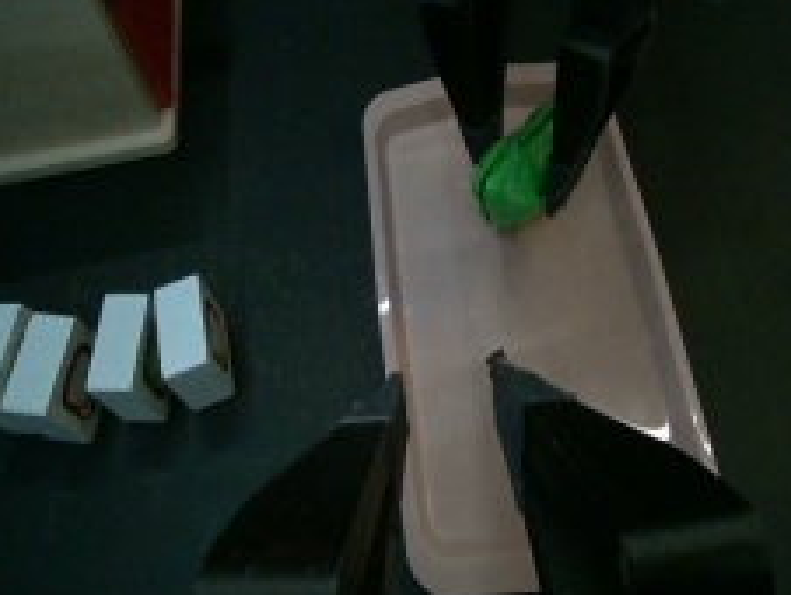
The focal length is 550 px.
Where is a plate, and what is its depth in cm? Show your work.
Pixel: (607, 330)
Opposite edges: (381, 348), (673, 313)
Size in pixels = sqrt((673 - 381)**2 + (348 - 313)**2) = 294 px
Actual size ~ 16.1 cm
Depth = focal length * actual size / size in pixels = 550 * 16.1 / 294 = 30.1 cm
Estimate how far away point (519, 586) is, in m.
0.263
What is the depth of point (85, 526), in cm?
28.6
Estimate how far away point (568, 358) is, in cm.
30.9
